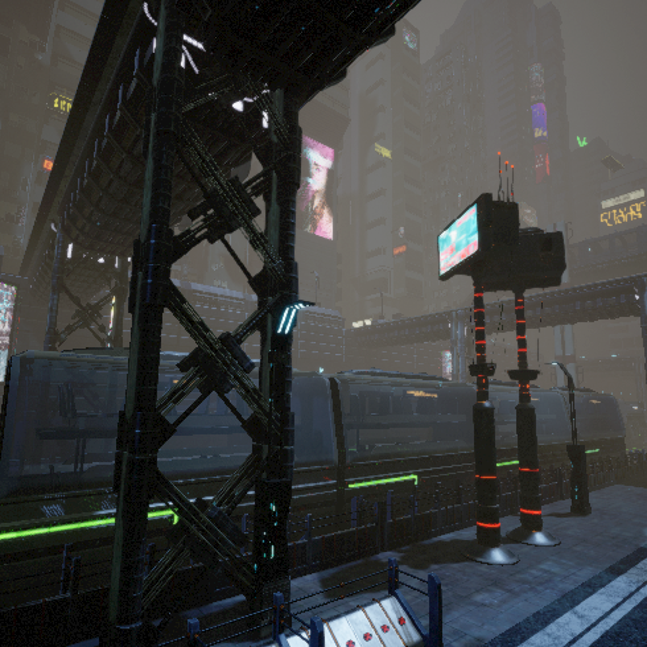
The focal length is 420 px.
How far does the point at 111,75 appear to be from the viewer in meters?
11.1

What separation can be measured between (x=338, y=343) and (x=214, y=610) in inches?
1489

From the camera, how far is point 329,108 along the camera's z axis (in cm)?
6097

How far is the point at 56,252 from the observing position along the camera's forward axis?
1812 cm

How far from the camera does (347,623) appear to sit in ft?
19.9

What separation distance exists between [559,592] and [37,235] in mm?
25508

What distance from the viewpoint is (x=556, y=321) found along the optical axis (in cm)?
3135

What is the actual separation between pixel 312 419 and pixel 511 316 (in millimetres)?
25332

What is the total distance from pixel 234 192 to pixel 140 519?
5.78 meters

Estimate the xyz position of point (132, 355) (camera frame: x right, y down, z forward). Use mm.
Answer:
(-3163, 551, 6958)

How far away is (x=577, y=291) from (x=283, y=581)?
29.7m

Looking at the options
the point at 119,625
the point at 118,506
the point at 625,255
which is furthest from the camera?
the point at 625,255

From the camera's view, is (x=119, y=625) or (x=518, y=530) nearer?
(x=119, y=625)

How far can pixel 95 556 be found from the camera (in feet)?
26.8

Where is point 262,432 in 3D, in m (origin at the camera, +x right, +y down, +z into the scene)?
(-1.23, 2.20, 8.37)

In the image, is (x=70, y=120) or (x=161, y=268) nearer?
(x=161, y=268)

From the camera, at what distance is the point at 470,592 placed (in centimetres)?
873

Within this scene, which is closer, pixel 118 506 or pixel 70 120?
pixel 118 506

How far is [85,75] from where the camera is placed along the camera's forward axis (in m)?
11.1

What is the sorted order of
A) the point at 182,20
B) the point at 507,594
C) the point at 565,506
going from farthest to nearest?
the point at 565,506 → the point at 507,594 → the point at 182,20

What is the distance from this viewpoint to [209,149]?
427 inches

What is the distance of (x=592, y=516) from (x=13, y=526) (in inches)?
685

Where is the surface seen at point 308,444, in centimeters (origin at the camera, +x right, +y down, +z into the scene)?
(-48, 384, 1319)
